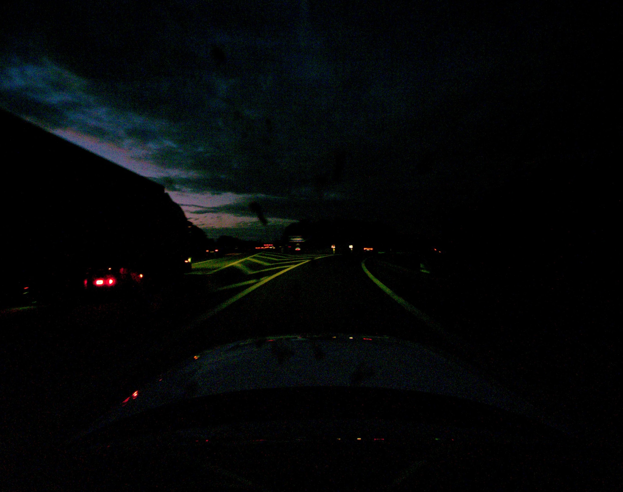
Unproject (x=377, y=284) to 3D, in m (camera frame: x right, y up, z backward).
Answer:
(2.41, -1.54, -9.06)

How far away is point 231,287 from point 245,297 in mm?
1910

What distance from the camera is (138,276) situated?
806 centimetres

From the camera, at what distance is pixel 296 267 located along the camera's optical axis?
14.7 metres

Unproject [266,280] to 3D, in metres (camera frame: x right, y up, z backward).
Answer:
(-2.06, -1.47, -9.69)

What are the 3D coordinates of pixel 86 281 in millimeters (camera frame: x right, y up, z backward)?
(-5713, -914, -5798)

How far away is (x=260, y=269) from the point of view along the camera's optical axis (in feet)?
45.3

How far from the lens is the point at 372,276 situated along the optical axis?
11428 mm

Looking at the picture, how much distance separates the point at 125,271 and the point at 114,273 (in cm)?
47

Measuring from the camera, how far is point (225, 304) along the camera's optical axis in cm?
581

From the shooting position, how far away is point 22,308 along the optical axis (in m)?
5.11

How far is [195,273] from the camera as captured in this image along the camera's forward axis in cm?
1315

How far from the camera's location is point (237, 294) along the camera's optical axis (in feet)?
23.0

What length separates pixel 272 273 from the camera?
38.5ft
